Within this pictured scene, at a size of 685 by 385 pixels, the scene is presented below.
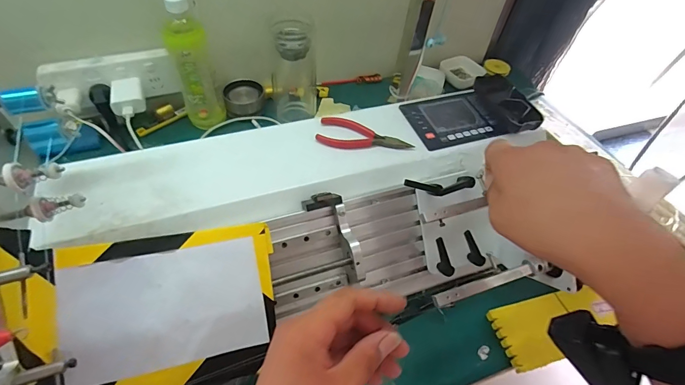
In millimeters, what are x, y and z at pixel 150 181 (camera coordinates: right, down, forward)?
(-214, -12, 402)

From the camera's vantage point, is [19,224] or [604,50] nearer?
[19,224]

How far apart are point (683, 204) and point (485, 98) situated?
2.13 m

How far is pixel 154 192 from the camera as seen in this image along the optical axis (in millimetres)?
397

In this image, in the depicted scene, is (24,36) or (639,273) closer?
(639,273)

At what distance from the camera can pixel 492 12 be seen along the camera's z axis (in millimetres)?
818

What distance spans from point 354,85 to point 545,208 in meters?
0.58

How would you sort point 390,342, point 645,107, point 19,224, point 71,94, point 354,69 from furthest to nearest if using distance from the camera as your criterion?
1. point 645,107
2. point 354,69
3. point 71,94
4. point 19,224
5. point 390,342

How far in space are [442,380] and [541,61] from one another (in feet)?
2.58

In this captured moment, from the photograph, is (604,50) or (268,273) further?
(604,50)

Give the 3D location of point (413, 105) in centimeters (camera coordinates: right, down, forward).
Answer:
(10.2, -12.6, 52.4)

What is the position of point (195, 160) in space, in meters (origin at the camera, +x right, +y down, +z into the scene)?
(-0.172, -0.038, 0.423)

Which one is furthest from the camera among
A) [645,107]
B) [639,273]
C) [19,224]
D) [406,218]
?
[645,107]

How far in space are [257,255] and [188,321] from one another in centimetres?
8.7

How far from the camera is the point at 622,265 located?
229 millimetres

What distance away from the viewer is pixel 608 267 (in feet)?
0.77

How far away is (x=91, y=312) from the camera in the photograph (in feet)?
1.09

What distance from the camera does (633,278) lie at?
0.742 feet

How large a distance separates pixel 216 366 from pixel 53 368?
127 millimetres

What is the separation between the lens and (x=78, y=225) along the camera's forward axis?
1.199 ft

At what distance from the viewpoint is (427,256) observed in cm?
45.2

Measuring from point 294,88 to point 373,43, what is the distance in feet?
0.63

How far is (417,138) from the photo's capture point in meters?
0.48
